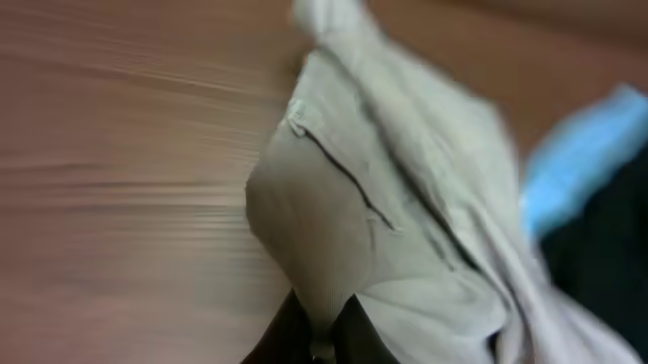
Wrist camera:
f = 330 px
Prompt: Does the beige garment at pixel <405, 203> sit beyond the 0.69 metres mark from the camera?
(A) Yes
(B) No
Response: B

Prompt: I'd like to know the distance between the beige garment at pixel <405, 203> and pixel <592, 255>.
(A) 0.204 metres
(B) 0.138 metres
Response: A

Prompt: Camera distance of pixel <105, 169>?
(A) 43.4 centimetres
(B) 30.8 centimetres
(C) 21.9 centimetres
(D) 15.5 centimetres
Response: B

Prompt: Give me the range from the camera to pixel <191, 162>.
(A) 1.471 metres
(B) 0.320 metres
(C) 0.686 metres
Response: B

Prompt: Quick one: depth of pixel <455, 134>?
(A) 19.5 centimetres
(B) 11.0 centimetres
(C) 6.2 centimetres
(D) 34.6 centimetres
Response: D

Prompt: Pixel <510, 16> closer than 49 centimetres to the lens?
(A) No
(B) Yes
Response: B

